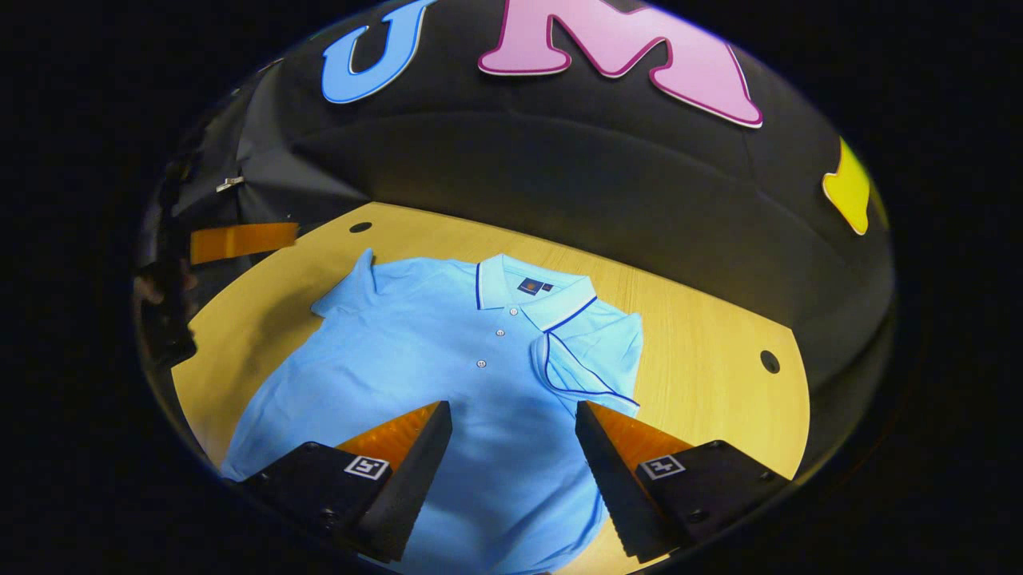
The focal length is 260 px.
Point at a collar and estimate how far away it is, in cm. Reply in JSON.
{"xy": [559, 306], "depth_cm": 30.7}
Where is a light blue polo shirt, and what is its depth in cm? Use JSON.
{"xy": [491, 334], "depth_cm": 27.1}
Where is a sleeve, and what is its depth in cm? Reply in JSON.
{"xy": [374, 282], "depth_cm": 33.5}
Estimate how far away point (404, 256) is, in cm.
39.0
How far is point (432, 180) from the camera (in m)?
0.44
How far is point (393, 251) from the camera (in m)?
0.40
